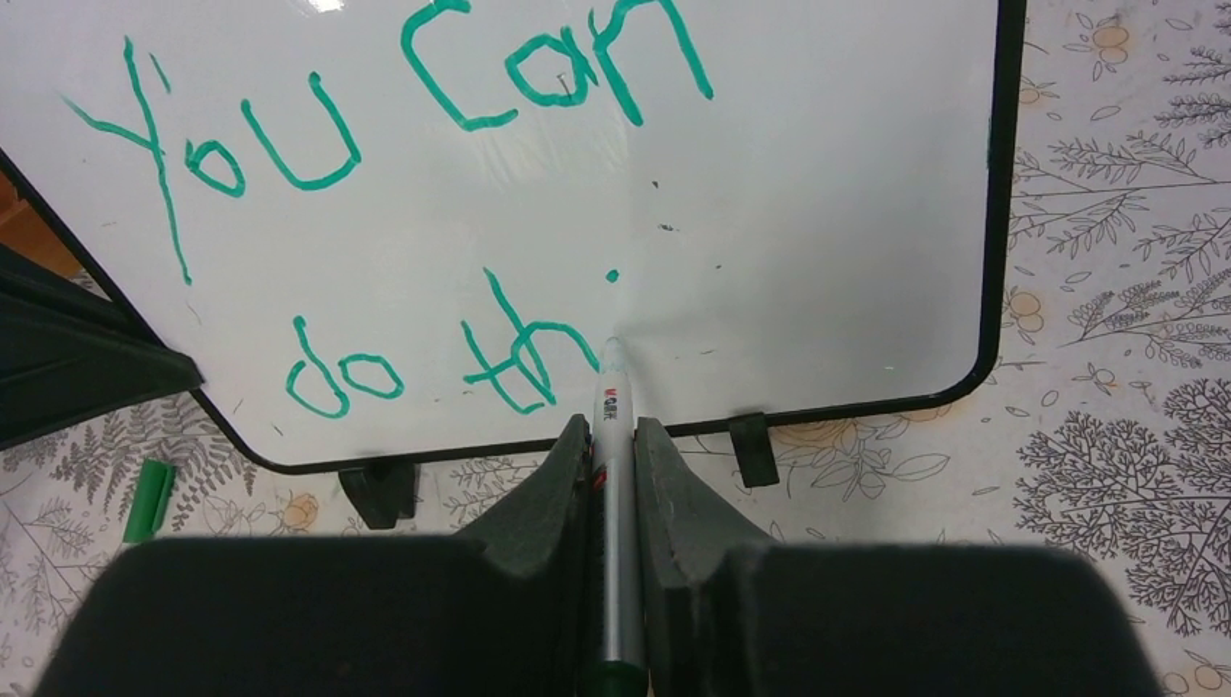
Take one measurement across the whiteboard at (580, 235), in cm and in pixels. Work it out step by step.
True size ≈ 29.8 cm
Endpoints: (71, 235), (1002, 235)
Size in the image = 1002 - 71 = 931 px
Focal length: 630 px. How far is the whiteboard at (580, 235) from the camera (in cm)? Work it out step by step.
Depth = focal length · true size / size in the image = 630 · 29.8 / 931 = 20.2 cm
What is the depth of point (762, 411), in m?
0.221
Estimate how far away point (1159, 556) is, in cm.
20.3
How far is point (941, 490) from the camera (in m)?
0.227
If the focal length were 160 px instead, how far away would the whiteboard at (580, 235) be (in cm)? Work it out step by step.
Depth = focal length · true size / size in the image = 160 · 29.8 / 931 = 5.1 cm
